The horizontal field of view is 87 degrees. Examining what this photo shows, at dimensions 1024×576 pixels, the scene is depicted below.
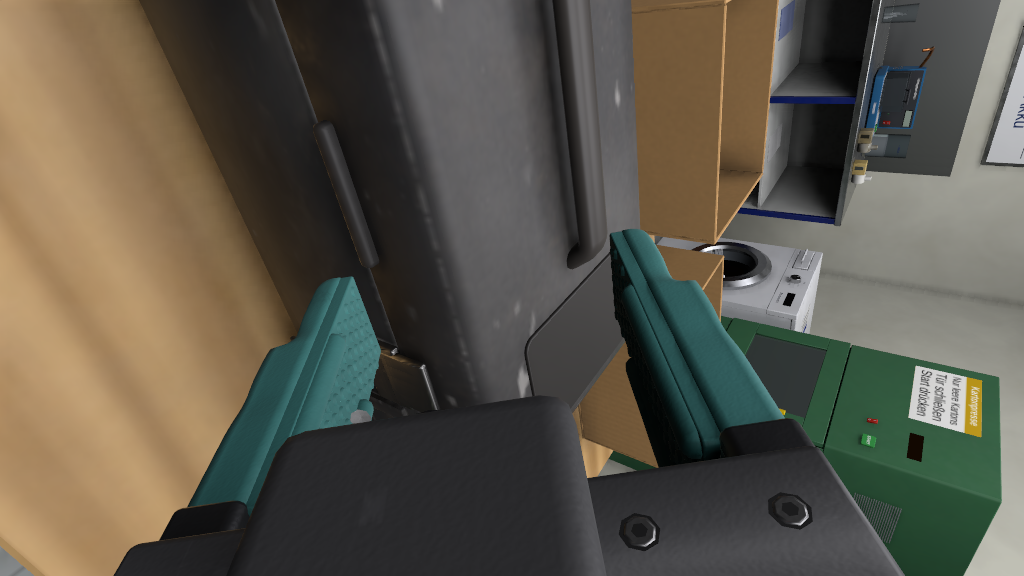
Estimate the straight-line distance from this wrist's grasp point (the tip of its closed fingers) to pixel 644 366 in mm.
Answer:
53

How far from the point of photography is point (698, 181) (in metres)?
0.513

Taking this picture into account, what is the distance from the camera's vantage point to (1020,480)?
7.474 feet

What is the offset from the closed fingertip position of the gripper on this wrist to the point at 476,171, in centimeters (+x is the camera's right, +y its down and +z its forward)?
(-0.9, -5.3, 7.8)

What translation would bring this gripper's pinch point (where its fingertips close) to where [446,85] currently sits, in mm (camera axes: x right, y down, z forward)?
(-19, -81, 53)

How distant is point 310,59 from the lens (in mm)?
211

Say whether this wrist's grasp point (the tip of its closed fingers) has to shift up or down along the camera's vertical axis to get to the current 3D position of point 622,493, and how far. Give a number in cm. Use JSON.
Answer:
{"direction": "down", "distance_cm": 2.4}

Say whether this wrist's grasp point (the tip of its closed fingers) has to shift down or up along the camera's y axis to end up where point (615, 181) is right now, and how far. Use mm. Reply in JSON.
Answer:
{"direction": "up", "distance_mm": 71}

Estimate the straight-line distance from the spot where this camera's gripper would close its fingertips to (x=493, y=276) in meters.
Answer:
0.104

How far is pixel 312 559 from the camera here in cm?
4.4

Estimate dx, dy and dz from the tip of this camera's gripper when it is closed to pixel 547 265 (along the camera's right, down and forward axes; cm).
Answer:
(2.7, -1.4, 14.3)

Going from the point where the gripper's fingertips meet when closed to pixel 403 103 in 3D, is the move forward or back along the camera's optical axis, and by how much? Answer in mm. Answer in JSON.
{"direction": "forward", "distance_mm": 44}

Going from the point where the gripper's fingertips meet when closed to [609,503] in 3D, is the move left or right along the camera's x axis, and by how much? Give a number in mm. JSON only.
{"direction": "right", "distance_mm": 19}

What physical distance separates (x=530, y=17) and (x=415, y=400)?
20.5cm

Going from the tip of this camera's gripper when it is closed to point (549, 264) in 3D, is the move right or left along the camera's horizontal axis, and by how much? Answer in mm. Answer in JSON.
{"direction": "right", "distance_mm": 28}

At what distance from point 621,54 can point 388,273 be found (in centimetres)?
19.2

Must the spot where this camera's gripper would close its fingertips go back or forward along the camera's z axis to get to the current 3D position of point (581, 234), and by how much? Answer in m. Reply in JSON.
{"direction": "forward", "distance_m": 0.143}

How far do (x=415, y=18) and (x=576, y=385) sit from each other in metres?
0.244

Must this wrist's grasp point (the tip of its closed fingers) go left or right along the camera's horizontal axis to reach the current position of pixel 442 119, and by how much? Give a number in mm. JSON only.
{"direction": "left", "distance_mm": 21}

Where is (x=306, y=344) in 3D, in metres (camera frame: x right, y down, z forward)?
(-0.048, 0.013, 0.125)
